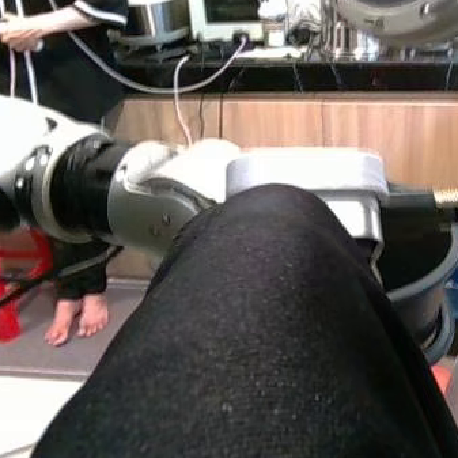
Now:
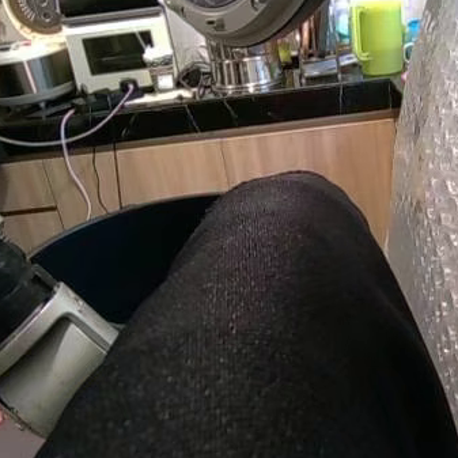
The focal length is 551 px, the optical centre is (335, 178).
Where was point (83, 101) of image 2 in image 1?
[197, 49]
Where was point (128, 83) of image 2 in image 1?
[241, 36]
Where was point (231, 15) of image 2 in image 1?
[394, 19]
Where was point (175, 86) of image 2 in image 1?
[285, 43]
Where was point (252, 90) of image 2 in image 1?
[359, 57]
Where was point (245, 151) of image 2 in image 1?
[344, 116]
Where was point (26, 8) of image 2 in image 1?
out of view
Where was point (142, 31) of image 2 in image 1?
out of view
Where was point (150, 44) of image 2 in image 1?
out of view
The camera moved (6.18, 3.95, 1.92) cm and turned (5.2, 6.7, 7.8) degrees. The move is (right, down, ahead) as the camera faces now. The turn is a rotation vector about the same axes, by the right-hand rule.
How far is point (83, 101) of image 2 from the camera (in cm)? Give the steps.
In image 1: (197, 49)
Lens distortion: small
With the camera's turn undone = (197, 49) rotated by (-5.2, -6.7, -7.8) degrees = (116, 121)
Disparity in x = 116 - 83 = 33 px
Pixels from centre = 116 - 335 = -219 px
Depth = (focal length * move right - pixels from centre * move ahead) / disparity = (551 * 6.18 - (-219) * 1.92) / 33 = (3405.18 - (-420.48)) / 33 = 3825.66 / 33 = 115.9 cm
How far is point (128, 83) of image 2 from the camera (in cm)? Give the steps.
In image 1: (241, 36)
Lens distortion: small
With the camera's turn undone = (241, 36) rotated by (-5.2, -6.7, -7.8) degrees = (160, 103)
Disparity in x = 160 - 128 = 32 px
Pixels from centre = 160 - 335 = -175 px
Depth = (focal length * move right - pixels from centre * move ahead) / disparity = (551 * 6.18 - (-175) * 1.92) / 32 = (3405.18 - (-336)) / 32 = 3741.18 / 32 = 116.9 cm
